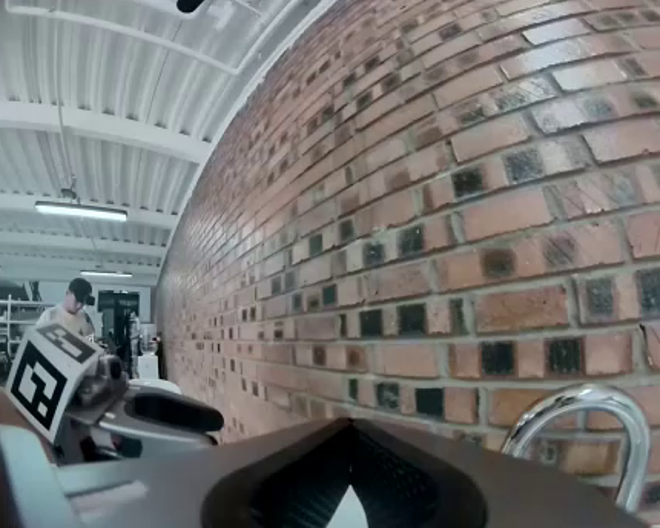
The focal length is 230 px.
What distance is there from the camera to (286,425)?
50.9 centimetres

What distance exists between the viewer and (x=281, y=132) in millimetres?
765

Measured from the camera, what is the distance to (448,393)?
0.255 m

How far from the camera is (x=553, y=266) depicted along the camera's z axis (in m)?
0.198

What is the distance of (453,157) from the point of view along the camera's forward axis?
0.313 m

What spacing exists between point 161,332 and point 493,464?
14.627 feet

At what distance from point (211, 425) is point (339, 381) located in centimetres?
25.8

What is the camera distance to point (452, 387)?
25.4cm

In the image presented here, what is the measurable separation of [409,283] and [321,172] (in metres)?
0.351

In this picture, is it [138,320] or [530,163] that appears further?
[138,320]

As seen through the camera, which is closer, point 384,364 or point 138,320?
point 384,364

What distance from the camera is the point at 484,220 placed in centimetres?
26.8

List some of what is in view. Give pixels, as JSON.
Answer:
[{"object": "faucet", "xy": [637, 441]}]

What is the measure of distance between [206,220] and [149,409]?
4.665ft

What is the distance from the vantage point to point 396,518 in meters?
0.052

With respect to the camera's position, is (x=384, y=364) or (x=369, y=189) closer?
(x=384, y=364)

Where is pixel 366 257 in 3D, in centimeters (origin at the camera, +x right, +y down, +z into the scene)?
(6.3, -1.3, 40.5)

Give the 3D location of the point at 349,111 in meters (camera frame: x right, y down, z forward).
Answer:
(0.039, -0.363, 0.516)
